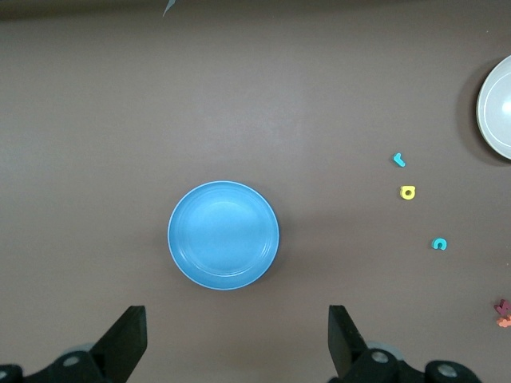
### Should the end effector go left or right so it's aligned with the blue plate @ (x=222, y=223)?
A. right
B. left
B. left

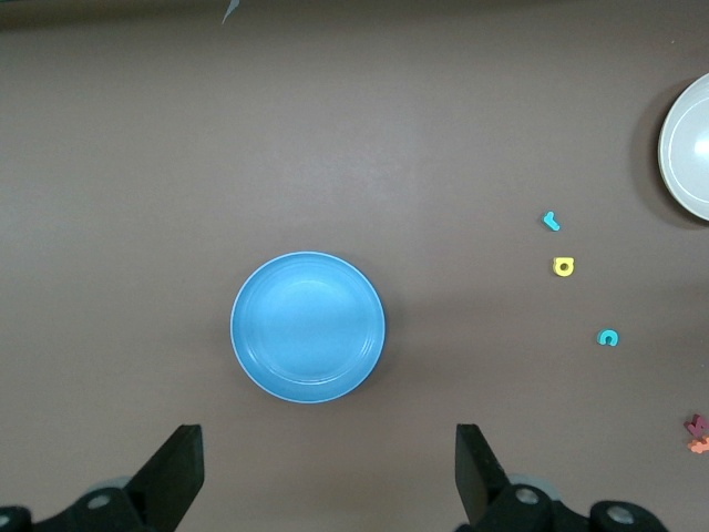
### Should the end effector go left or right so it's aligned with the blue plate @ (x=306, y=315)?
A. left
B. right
A. left

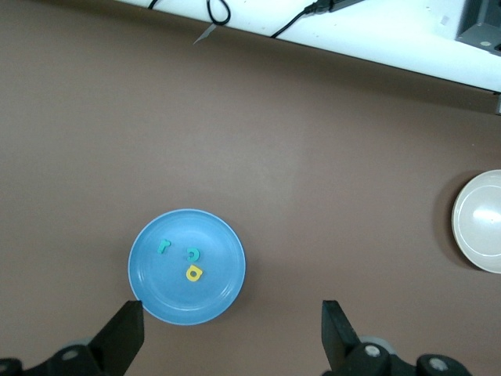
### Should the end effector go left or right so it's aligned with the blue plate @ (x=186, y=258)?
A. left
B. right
A. left

